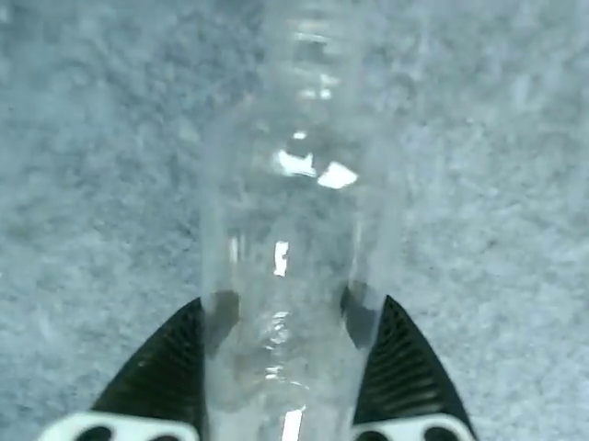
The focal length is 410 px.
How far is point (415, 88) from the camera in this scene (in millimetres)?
94

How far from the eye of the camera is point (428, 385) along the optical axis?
85 mm

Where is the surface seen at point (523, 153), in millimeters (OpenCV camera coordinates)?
(52, -16, 99)

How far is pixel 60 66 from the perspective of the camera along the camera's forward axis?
3.73 inches

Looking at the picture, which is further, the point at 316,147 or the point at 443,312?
the point at 443,312

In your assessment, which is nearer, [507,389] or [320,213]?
[320,213]

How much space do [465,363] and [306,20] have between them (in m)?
0.106

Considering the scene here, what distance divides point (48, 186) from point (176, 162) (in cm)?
3.5

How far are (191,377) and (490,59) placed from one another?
9.4 centimetres

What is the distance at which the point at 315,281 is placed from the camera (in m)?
0.109

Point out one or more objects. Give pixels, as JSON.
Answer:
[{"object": "clear plastic bottle", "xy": [294, 230]}]

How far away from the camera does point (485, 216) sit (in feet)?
0.349

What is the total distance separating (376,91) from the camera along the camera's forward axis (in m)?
0.094

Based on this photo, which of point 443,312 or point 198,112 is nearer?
point 198,112

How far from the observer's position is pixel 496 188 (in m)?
0.103

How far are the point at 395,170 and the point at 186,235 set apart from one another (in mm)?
58

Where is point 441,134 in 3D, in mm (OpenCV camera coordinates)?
(32, -20, 98)

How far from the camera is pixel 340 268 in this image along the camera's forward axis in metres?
0.108
